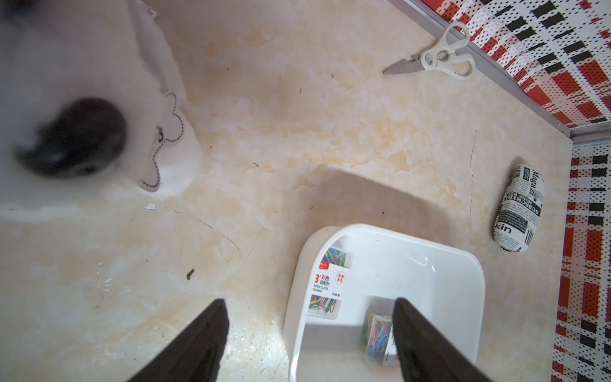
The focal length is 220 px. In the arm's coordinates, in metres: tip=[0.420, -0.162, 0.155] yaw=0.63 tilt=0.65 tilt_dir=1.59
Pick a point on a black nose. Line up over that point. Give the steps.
Black nose: at (81, 142)
Spot straight below the gripper: (254, 246)
Offset right in the image ≈ -0.069 m
Offset up in the image ≈ 0.059 m
Image right, in the arm's axes = (cos(yaw), sin(yaw)) = (cos(0.63), sin(0.63)) = (0.808, 0.589)
Image up, in the arm's axes = (-sin(yaw), cos(yaw)) = (-0.589, 0.808)
Move = offset right · image right + offset up · image up = -0.069 · (0.808, 0.589) + 0.059 · (-0.589, 0.808) = (-0.091, 0.007) m
Goal = tip + move = (0.420, -0.162) + (-0.091, 0.007) = (0.329, -0.155) m
Distance to move = √((-0.091)² + 0.007²) = 0.091 m
Lined up before the move (within 0.02 m)? 0.091 ≥ 0.02, so no
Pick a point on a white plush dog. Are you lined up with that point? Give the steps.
White plush dog: at (90, 70)
Spot straight below the gripper: (254, 246)
Offset right in the image ≈ -0.066 m
Offset up in the image ≈ 0.074 m
Image right, in the arm's axes = (cos(yaw), sin(yaw)) = (cos(0.63), sin(0.63)) = (0.808, 0.589)
Image up, in the arm's axes = (-sin(yaw), cos(yaw)) = (-0.589, 0.808)
Move = offset right · image right + offset up · image up = -0.066 · (0.808, 0.589) + 0.074 · (-0.589, 0.808) = (-0.097, 0.021) m
Goal = tip + move = (0.420, -0.162) + (-0.097, 0.021) = (0.323, -0.141) m
Distance to move = √((-0.097)² + 0.021²) = 0.099 m
Lined up (within 0.02 m)? 0.099 ≥ 0.02, so no
